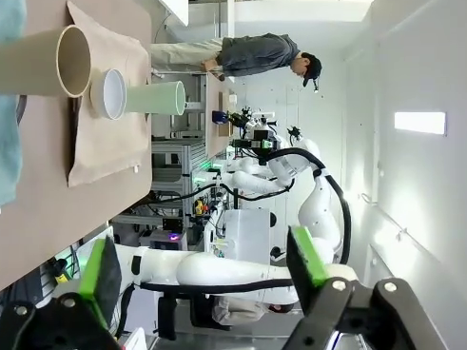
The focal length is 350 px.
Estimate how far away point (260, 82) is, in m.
5.837
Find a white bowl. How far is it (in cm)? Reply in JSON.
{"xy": [102, 99], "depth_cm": 67.3}
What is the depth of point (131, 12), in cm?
93.3
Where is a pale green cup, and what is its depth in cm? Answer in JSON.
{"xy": [157, 98], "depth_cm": 84.5}
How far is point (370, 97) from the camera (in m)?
4.309
